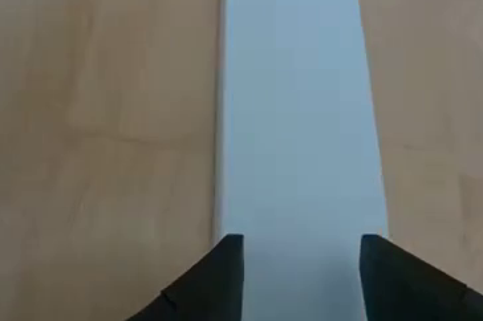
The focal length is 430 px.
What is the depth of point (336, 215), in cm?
12.6
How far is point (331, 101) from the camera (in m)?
0.140
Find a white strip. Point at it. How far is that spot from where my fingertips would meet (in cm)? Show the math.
Where the fingertips would meet: pixel (298, 260), depth ≈ 11.0 cm
White strip: pixel (300, 192), depth ≈ 12.5 cm
Ahead = object depth − fingertip depth = 12.5 − 11.0 = 1.5 cm
Right of the fingertips ≈ 0.2 cm
Down from the fingertips ≈ -1.7 cm
Straight-line distance = √(ahead² + right² + down²) = √(1.5² + 0.2² + (-1.7)²) = 2.3 cm
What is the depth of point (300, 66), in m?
0.143
